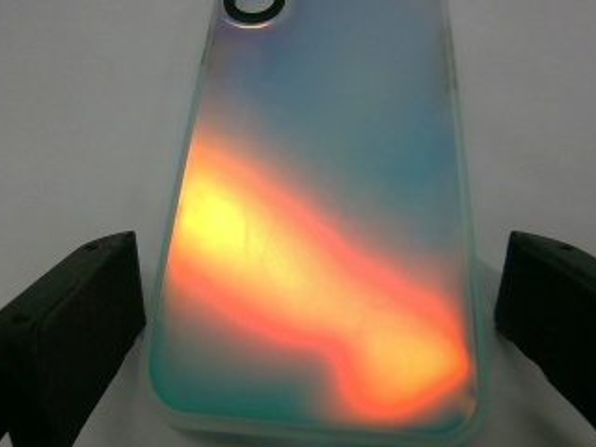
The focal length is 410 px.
From where this photo was taken, how far away is the surface at (161, 293) (m)? Tell me briefly.
Answer:
Somewhere near 0.100 m.
How far is the surface at (412, 203) from where the picture was taken (m)? Tell me briefly.
Answer:
Approximately 0.110 m.
Camera-to-surface at (460, 21) range (m)? Tell me briefly.
Answer:
Somewhere near 0.138 m.
Given the surface at (69, 408) and the surface at (289, 259), return the one closer to the camera. Tell me briefly.
Answer:
Going with the surface at (69, 408).
Estimate the distance from the camera to the surface at (161, 326). In m, please. Tell me briefly.
Answer:
It's about 0.091 m away.
What's the depth of the surface at (276, 401) in this frame (m)? Tell me briefly.
Answer:
0.091 m.
Kindly provide the distance between the surface at (412, 203) and the surface at (161, 326). In m, please. Tell me briefly.
Answer:
Somewhere around 0.071 m.
